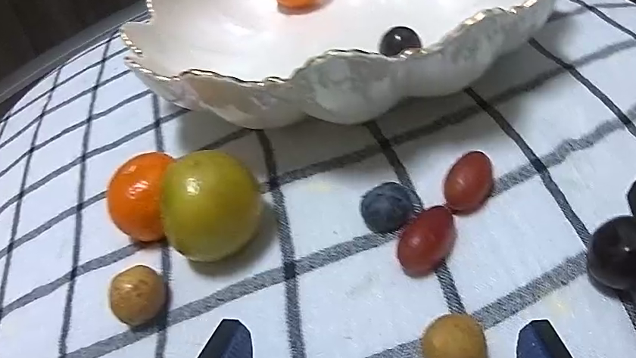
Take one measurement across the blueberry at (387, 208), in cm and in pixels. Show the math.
Real size: about 2.3 cm
Edges: (363, 222), (411, 195)
Size in pixels = sqrt((411 - 363)^2 + (222 - 195)^2) = 55 px
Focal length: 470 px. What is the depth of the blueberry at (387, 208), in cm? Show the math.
Depth = focal length * real size / size in pixels = 470 * 2.3 / 55 = 19.7 cm
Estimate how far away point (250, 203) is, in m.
0.189
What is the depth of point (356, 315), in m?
0.173
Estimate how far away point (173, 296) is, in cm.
19.2
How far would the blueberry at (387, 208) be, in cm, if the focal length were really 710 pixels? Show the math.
Depth = focal length * real size / size in pixels = 710 * 2.3 / 55 = 29.7 cm
